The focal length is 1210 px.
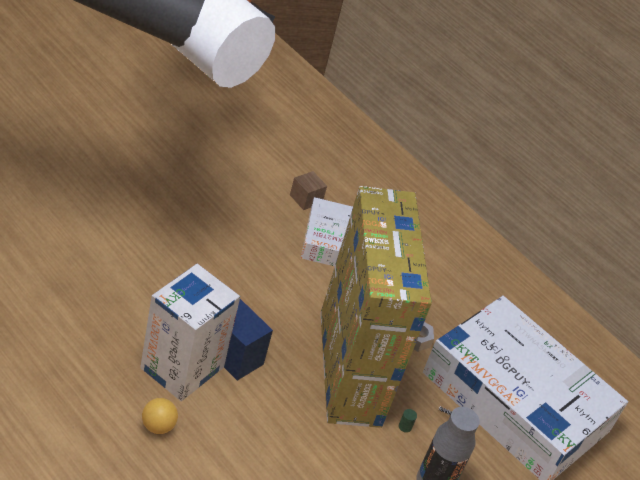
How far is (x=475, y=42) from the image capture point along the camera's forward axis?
334.7 cm

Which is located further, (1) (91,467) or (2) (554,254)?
(2) (554,254)

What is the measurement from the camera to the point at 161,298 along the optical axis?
1.252m

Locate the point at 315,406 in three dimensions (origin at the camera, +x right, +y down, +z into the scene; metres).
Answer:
(-0.005, 0.185, 1.350)

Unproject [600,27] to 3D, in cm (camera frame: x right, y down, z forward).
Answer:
(81.7, -61.9, 353.3)

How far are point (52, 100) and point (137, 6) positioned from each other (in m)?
0.542

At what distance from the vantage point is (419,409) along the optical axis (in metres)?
1.377

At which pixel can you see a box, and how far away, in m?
(524, 388), 1.350 m

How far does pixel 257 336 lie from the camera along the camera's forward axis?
4.342 ft

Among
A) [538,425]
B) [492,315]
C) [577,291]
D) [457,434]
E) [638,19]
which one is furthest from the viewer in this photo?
[638,19]

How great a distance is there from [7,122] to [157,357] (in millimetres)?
450

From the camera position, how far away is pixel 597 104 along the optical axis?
3.257 metres

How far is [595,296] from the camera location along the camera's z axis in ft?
8.953

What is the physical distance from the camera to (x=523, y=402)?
1336mm

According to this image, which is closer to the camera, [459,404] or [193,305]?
[193,305]

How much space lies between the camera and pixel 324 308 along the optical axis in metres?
1.426

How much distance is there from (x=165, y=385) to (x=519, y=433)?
15.41 inches

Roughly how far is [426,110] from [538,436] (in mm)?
1853
